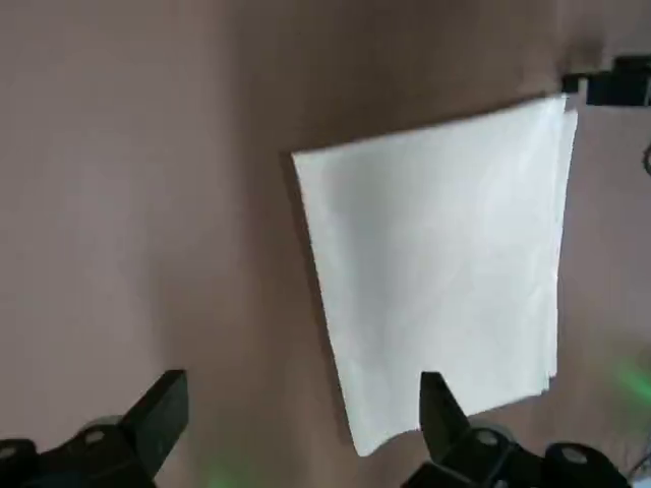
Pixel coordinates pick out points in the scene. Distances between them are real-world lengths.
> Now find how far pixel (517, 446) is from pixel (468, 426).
0.012 meters
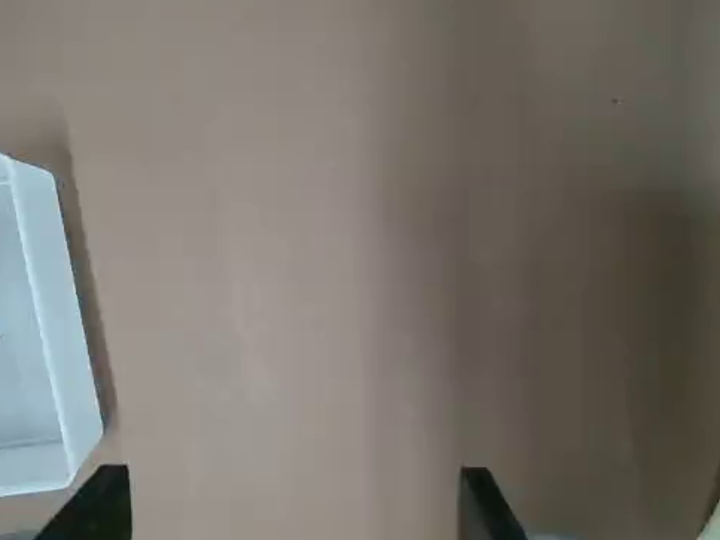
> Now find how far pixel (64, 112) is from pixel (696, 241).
0.685 meters
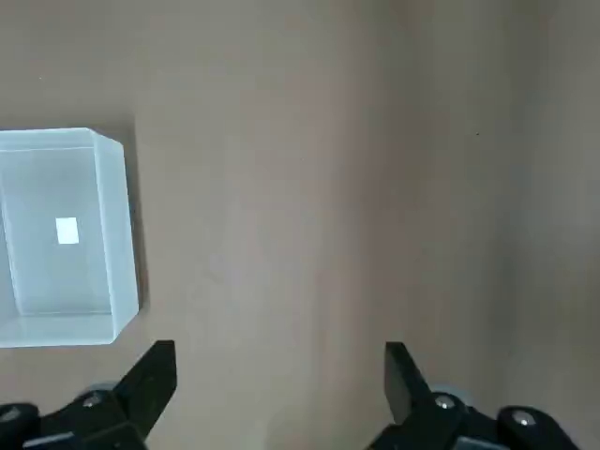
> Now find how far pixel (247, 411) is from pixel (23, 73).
0.699 meters
